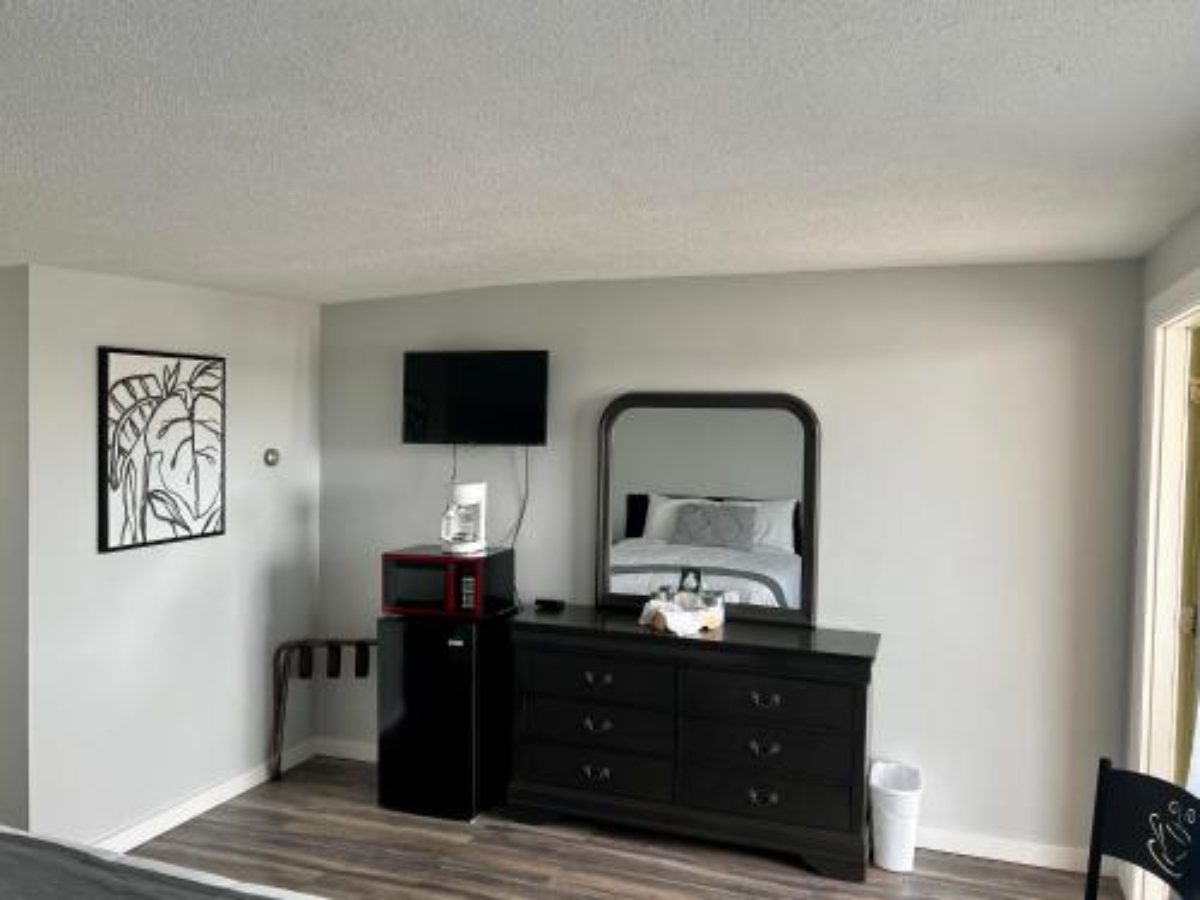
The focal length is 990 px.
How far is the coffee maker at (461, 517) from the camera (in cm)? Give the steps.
Edges: (465, 482), (464, 554)
Physical size ~ 30.7 cm
Size in pixels = sqrt((465 - 464)**2 + (554 - 482)**2) = 72 px
Depth = focal length * physical size / size in pixels = 990 * 30.7 / 72 = 422.1 cm
